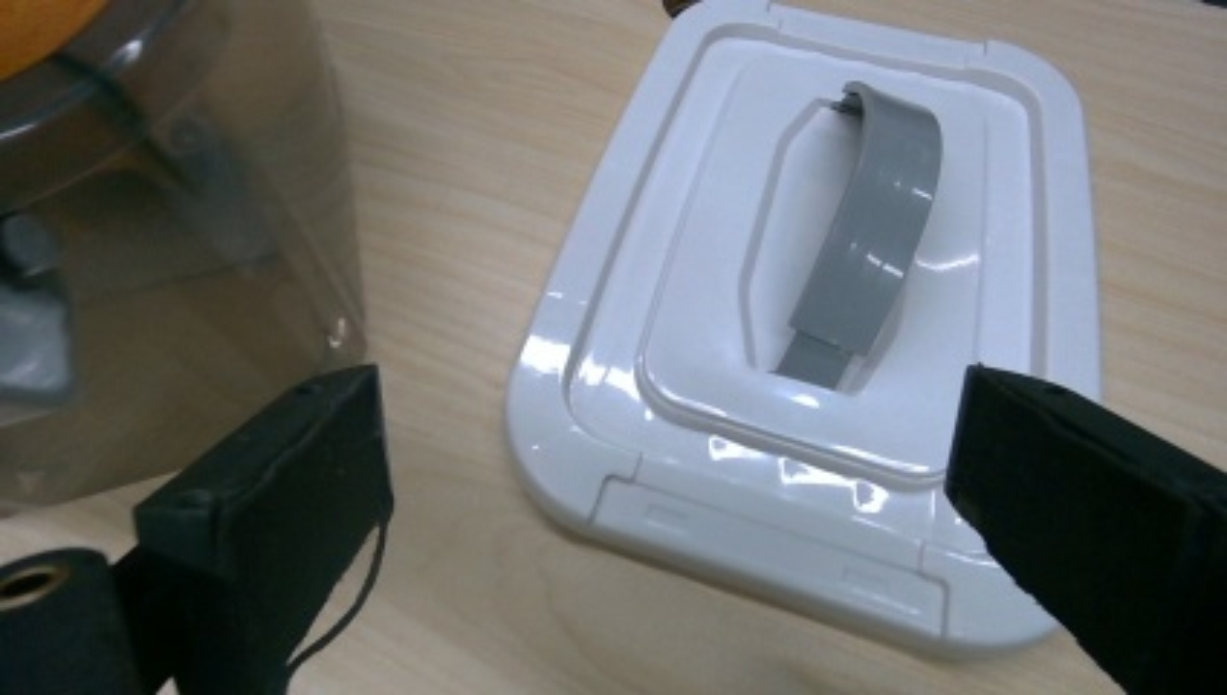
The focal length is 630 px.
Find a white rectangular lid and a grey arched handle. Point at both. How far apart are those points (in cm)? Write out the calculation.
White rectangular lid: pixel (808, 360), depth ~ 18.9 cm
Grey arched handle: pixel (866, 230), depth ~ 17.7 cm
Difference in the image plane ~ 3.9 cm
Depth difference = 18.9 - 17.7 = 1.2 cm
Straight-line distance = sqrt(difference in the image plane**2 + depth difference**2) = sqrt(3.9**2 + 1.2**2) = 4.1 cm
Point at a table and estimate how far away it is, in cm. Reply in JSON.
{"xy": [447, 160], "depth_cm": 24.8}
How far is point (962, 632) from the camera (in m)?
0.161
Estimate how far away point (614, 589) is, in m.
0.171
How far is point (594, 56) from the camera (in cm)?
27.8
